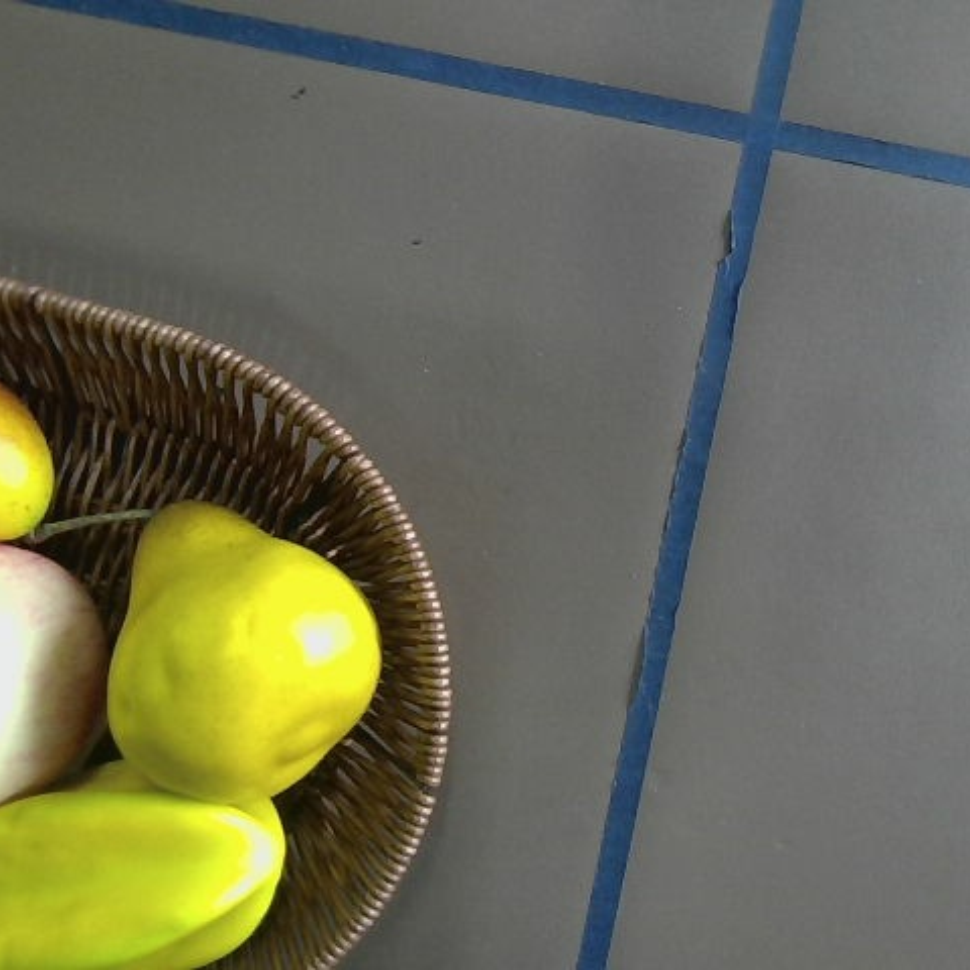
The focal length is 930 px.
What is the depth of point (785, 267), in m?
0.324
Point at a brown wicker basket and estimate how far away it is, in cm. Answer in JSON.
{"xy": [156, 415], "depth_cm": 30.4}
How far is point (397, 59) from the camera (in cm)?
32.2
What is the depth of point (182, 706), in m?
0.253
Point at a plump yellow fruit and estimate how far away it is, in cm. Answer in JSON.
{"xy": [245, 655], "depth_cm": 25.2}
